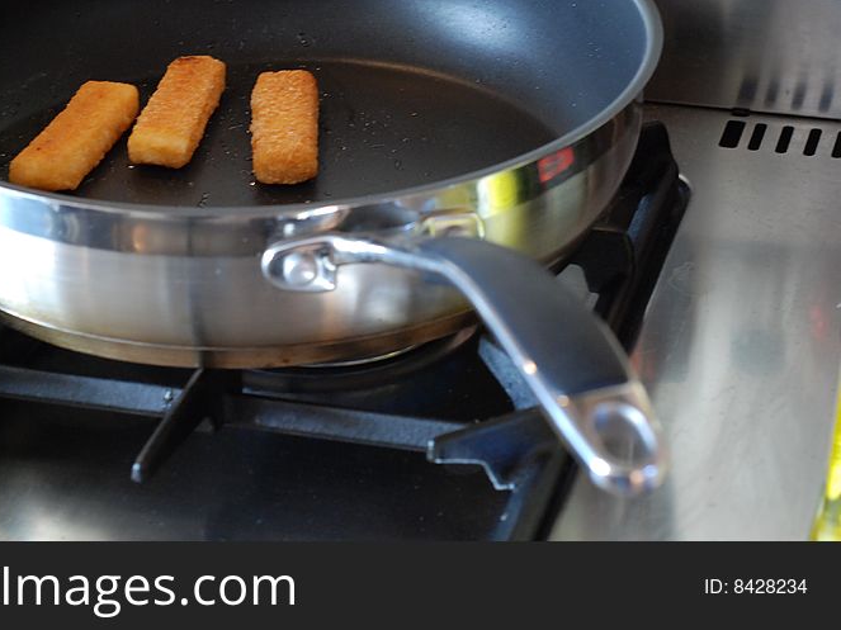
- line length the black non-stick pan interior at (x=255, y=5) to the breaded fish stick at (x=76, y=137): 12.2 cm
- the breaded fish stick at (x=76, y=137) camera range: 81.3 cm
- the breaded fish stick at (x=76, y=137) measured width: 2.2 cm
